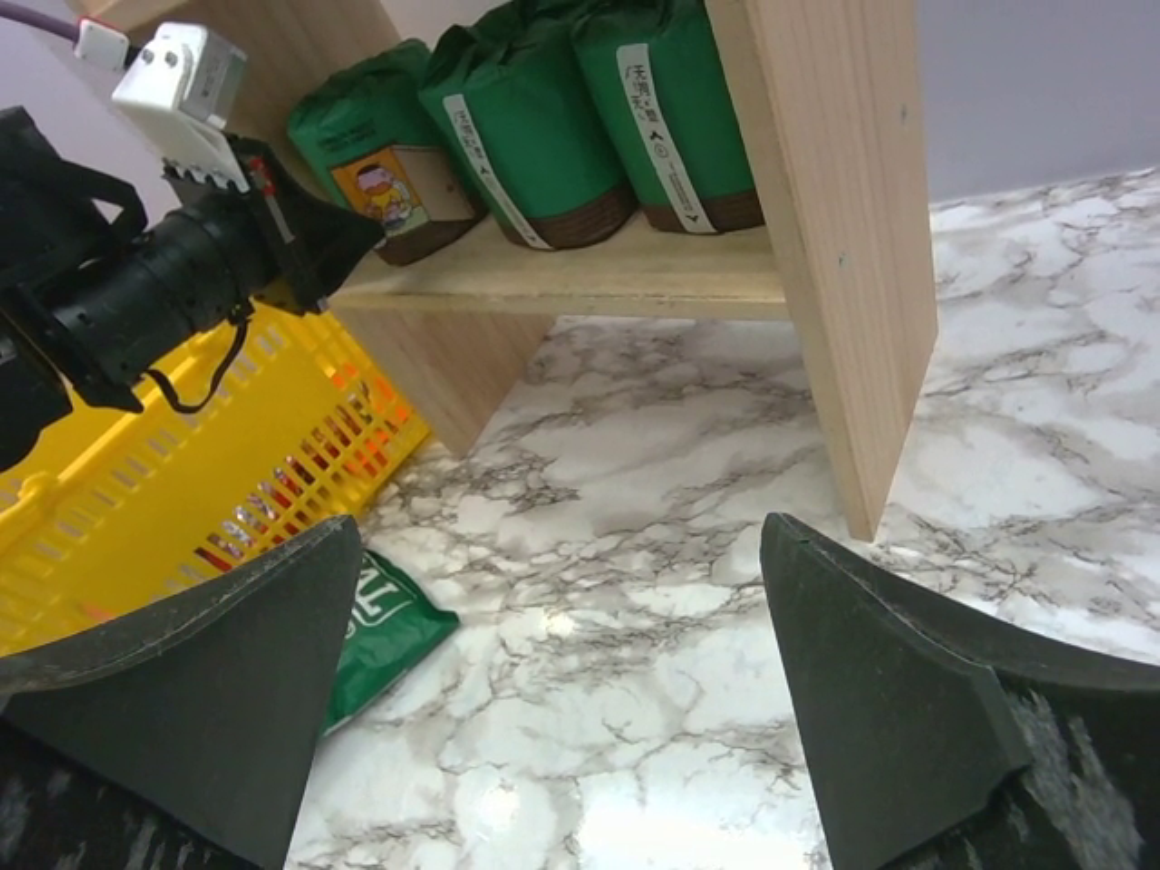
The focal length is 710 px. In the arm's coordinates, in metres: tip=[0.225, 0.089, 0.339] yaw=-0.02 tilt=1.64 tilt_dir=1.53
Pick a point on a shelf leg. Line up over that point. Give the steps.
Shelf leg: at (823, 73)
Where the gripper would land: below the picture
Gap right in the picture: about 0.104 m
Gap up in the picture: about 0.225 m
Picture right, in the arm's axes = (cos(yaw), sin(yaw)) = (cos(-0.02), sin(-0.02)) = (1.000, -0.020)
Picture up, in the arm's axes = (-sin(yaw), cos(yaw)) = (0.020, 1.000)
Move = gap right * picture right + gap up * picture up = 0.104 * (1.000, -0.020) + 0.225 * (0.020, 1.000) = (0.108, 0.223) m
Goal = tip + move = (0.225, 0.089) + (0.108, 0.223) = (0.333, 0.312) m
Length of the move = sqrt(0.108^2 + 0.223^2) = 0.248 m
Lined up before the move (within 0.02 m)? 0.248 >= 0.02, so no
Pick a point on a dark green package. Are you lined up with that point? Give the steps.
Dark green package: at (649, 62)
Where the gripper would land: below the picture
Gap right in the picture: about 0.037 m
Gap up in the picture: about 0.256 m
Picture right, in the arm's axes = (cos(yaw), sin(yaw)) = (cos(-0.02), sin(-0.02)) = (1.000, -0.020)
Picture up, in the arm's axes = (-sin(yaw), cos(yaw)) = (0.020, 1.000)
Move = gap right * picture right + gap up * picture up = 0.037 * (1.000, -0.020) + 0.256 * (0.020, 1.000) = (0.042, 0.255) m
Goal = tip + move = (0.225, 0.089) + (0.042, 0.255) = (0.267, 0.344) m
Length of the move = sqrt(0.042^2 + 0.255^2) = 0.258 m
Lined up (within 0.02 m)? 0.258 >= 0.02, so no
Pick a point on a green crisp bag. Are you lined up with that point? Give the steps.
Green crisp bag: at (365, 135)
Where the gripper would land: below the picture
Gap right in the picture: about -0.149 m
Gap up in the picture: about 0.364 m
Picture right, in the arm's axes = (cos(yaw), sin(yaw)) = (cos(-0.02), sin(-0.02)) = (1.000, -0.020)
Picture up, in the arm's axes = (-sin(yaw), cos(yaw)) = (0.020, 1.000)
Move = gap right * picture right + gap up * picture up = -0.149 * (1.000, -0.020) + 0.364 * (0.020, 1.000) = (-0.142, 0.367) m
Goal = tip + move = (0.225, 0.089) + (-0.142, 0.367) = (0.083, 0.456) m
Length of the move = sqrt((-0.142)^2 + 0.367^2) = 0.394 m
Lined up (within 0.02 m)? 0.394 >= 0.02, so no
